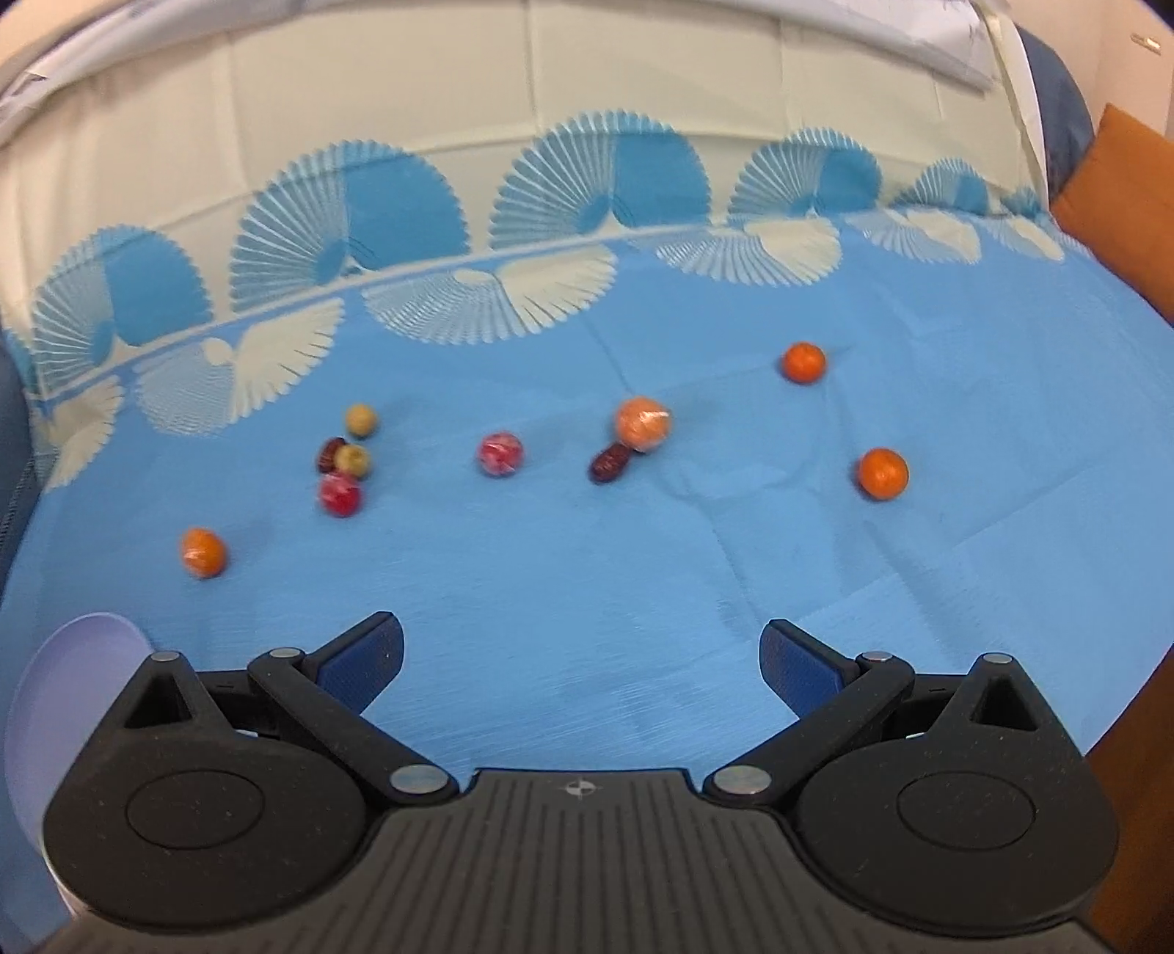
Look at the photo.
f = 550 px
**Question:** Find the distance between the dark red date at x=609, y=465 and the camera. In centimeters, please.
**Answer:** 37.5 cm

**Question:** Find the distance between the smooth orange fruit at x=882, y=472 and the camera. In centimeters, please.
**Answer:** 34.2 cm

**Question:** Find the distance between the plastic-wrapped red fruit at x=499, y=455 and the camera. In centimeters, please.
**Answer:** 37.5 cm

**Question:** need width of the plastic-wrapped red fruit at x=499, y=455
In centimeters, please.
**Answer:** 3.2 cm

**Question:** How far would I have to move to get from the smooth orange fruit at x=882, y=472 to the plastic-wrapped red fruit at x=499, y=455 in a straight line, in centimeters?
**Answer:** 26.8 cm

